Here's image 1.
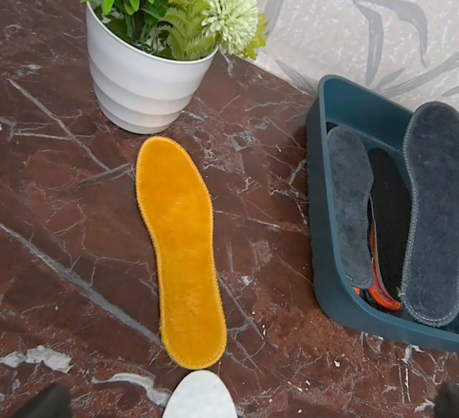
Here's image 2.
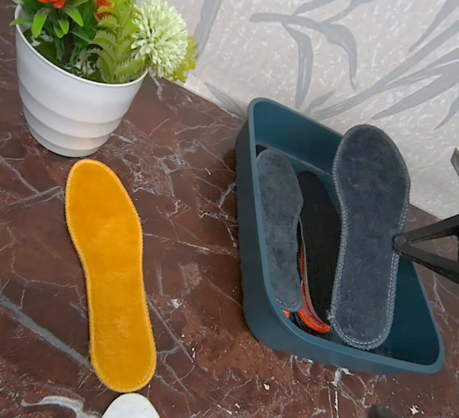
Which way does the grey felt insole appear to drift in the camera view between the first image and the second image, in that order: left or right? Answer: left
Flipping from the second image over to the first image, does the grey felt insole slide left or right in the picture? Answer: right
